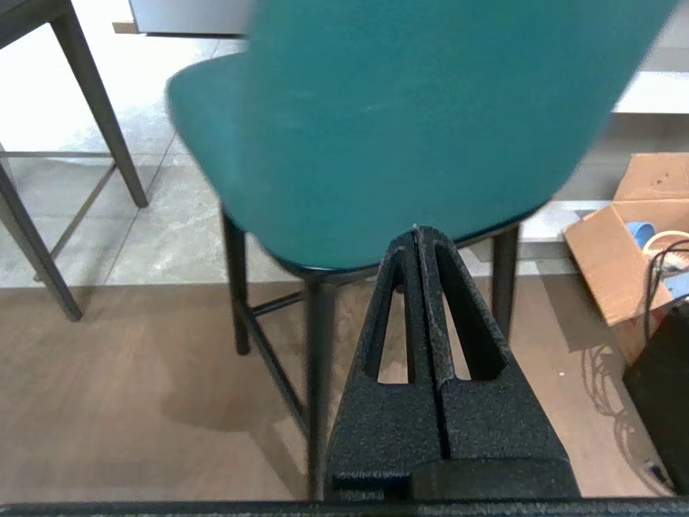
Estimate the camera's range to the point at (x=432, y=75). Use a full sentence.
The distance from the camera to the point at (x=432, y=75) is 27.8 cm.
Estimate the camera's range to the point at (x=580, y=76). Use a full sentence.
The distance from the camera to the point at (x=580, y=76) is 33.6 cm.
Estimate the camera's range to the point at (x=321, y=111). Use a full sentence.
The distance from the camera to the point at (x=321, y=111) is 28.6 cm.
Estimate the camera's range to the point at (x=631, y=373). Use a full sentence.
The distance from the camera to the point at (x=631, y=373) is 92.2 cm.
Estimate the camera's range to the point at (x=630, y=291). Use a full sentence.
The distance from the camera to the point at (x=630, y=291) is 88.4 cm.
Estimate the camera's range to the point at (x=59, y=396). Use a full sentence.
The distance from the camera to the point at (x=59, y=396) is 96.1 cm.
